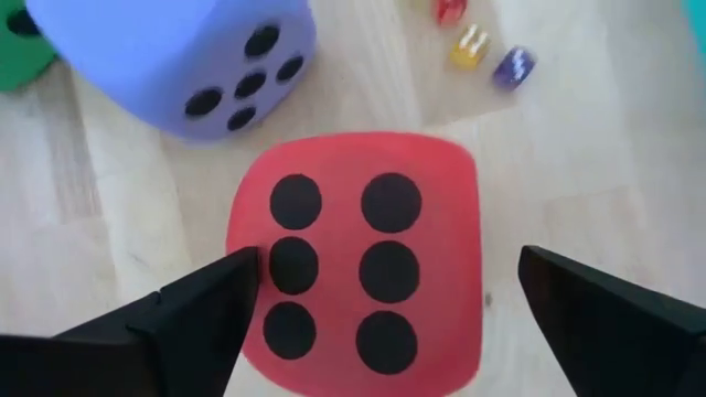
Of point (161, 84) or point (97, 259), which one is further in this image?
point (97, 259)

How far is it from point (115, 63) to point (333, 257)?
95 millimetres

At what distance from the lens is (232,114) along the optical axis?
0.17 m

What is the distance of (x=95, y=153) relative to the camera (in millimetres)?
200

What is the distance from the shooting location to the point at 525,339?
18.2cm

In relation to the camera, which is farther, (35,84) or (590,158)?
(35,84)

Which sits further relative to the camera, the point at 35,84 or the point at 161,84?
the point at 35,84

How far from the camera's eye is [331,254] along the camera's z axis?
10.5cm

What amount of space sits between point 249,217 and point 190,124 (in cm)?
7.2

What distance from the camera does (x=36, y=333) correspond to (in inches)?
8.05

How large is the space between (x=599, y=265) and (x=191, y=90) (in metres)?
0.20

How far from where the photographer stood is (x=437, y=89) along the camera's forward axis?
18.5 centimetres

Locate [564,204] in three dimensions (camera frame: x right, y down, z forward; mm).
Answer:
(106, 2, 180)

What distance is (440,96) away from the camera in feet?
0.61

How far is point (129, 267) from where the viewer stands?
0.20m

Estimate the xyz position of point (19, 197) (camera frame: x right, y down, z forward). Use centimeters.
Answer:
(-19.3, -0.2, 20.4)

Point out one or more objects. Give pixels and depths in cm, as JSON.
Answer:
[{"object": "red die", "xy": [359, 265], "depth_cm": 10.4}]

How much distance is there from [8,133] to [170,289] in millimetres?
213
